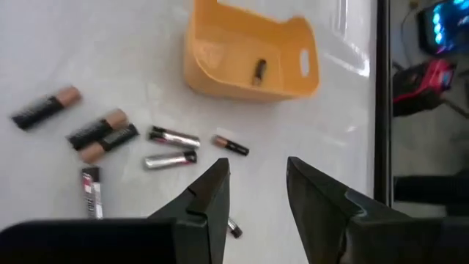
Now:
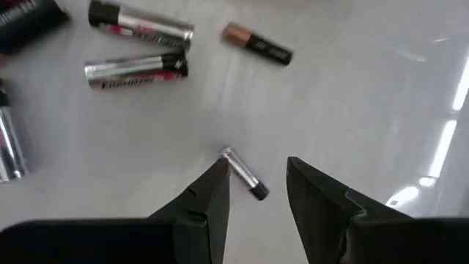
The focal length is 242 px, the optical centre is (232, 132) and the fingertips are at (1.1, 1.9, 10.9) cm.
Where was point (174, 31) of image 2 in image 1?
[190, 141]
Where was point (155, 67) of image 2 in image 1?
[181, 159]
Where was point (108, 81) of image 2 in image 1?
[158, 166]
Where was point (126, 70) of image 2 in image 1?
[167, 160]
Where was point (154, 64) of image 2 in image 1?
[180, 157]
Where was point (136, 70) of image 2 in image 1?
[172, 160]
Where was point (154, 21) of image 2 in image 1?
[181, 136]
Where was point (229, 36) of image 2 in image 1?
[217, 142]
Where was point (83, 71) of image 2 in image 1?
[143, 161]
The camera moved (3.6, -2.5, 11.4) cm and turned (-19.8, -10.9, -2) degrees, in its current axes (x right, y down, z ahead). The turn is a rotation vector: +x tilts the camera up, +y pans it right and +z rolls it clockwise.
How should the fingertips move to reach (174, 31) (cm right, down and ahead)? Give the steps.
Same point in image 1: (190, 141)
Lens distortion: small
Corrected for the turn = (190, 141) rotated by (19.8, 10.9, 2) degrees = (237, 54)
Shift in x = 237 - 174 = 63 px
Pixels from centre = 237 - 232 = 5 px
Depth = (focal length * move right - pixels from centre * move ahead) / shift = (242 * 3.6 - 5 * 11.4) / 63 = (871.2 - 57) / 63 = 814.2 / 63 = 12.9 cm
Right of the camera = (x - centre x) * depth / focal length = (174 - 232) * 12.9 / 242 = -3.1 cm
Down from the camera = (y - centre y) * depth / focal length = (31 - 132) * 12.9 / 242 = -5.4 cm
From the fingertips = (right, down, depth) - fingertips = (-3.1, -5.4, 12.9) - (1.1, 1.9, 10.9) = (-4.2, -7.3, 2.0) cm
If I closed now, would that point be between the fingertips? no
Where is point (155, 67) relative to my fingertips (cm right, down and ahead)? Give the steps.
Same point in image 1: (181, 159)
Lens distortion: small
Corrected for the turn = (181, 159) rotated by (19.8, 10.9, 2) degrees = (228, 73)
Shift in x = 228 - 155 = 73 px
Pixels from centre = 228 - 232 = -4 px
Depth = (focal length * move right - pixels from centre * move ahead) / shift = (242 * 3.6 - (-4) * 11.4) / 73 = (871.2 - (-45.6)) / 73 = 916.8 / 73 = 12.6 cm
Right of the camera = (x - centre x) * depth / focal length = (155 - 232) * 12.6 / 242 = -4.0 cm
Down from the camera = (y - centre y) * depth / focal length = (67 - 132) * 12.6 / 242 = -3.4 cm
From the fingertips = (right, down, depth) - fingertips = (-4.0, -3.4, 12.6) - (1.1, 1.9, 10.9) = (-5.1, -5.3, 1.7) cm
If I closed now, would that point be between the fingertips? no
